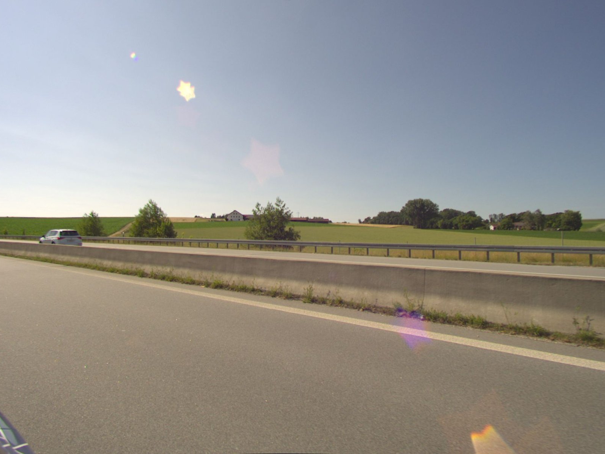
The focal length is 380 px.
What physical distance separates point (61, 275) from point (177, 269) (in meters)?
4.75

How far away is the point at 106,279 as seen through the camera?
1148cm

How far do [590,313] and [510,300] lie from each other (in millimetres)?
919

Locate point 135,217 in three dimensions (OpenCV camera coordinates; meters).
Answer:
(-21.72, -1.23, 48.27)

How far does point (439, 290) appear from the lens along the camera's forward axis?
6265 millimetres

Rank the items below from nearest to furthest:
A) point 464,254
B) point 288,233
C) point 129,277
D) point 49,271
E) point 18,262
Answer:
point 129,277 < point 49,271 < point 18,262 < point 464,254 < point 288,233

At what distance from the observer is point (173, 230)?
46798mm

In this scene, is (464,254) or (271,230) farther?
(271,230)

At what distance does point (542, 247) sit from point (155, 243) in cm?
3728

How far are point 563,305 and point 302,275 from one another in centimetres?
456

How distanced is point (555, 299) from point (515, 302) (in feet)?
1.60

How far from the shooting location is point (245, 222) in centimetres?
3611

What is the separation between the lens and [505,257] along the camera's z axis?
20351 mm

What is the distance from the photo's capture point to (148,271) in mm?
11986

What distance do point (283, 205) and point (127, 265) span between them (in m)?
22.3

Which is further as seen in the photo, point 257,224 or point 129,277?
point 257,224

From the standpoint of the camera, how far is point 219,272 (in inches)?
390

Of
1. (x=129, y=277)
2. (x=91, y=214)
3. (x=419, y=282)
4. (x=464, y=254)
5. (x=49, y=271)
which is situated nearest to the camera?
(x=419, y=282)

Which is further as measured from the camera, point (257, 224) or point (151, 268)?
point (257, 224)

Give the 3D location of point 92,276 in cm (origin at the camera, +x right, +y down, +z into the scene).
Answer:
(-695, 159, 1219)

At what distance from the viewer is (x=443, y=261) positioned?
19289 mm

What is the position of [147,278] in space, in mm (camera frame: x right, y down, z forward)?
(-4813, 1555, 11517)

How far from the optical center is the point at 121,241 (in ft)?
142
